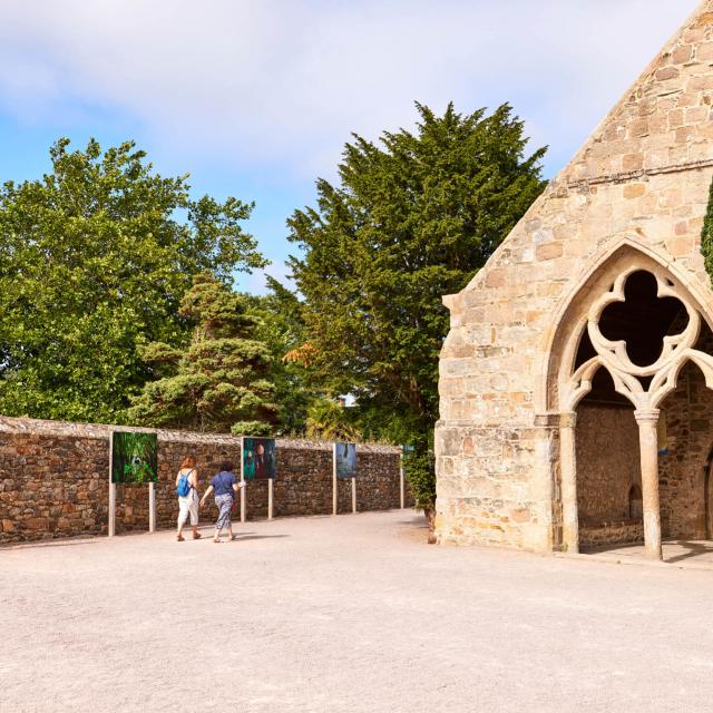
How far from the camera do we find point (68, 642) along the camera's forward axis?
256 inches

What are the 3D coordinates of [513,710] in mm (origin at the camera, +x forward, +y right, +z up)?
(4848, 839, -1896)

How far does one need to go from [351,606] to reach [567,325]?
6.27 m

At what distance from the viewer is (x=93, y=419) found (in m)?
27.2

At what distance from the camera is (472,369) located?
1354 centimetres

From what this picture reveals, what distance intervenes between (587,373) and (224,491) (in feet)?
19.7

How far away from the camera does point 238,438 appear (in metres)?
20.1

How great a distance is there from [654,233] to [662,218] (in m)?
0.22

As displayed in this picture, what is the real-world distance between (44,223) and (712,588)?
26.5 metres

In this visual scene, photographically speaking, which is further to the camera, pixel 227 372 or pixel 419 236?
pixel 227 372

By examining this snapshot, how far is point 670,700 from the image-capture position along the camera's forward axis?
16.6 feet

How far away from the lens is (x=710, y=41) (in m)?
12.1

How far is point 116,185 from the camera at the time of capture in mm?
32812

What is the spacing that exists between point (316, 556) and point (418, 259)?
669 cm

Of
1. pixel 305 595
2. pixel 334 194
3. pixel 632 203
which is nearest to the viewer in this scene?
pixel 305 595

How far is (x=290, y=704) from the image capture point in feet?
16.1

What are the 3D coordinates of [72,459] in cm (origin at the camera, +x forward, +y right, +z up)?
(1534, -481, -175)

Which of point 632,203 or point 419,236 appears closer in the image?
point 632,203

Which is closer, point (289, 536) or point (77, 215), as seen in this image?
point (289, 536)

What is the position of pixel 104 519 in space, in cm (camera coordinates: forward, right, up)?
(1589, -443, -287)

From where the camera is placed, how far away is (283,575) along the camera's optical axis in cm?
1028

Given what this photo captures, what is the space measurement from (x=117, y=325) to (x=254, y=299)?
15.1m

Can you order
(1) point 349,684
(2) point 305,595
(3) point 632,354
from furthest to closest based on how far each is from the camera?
(3) point 632,354
(2) point 305,595
(1) point 349,684
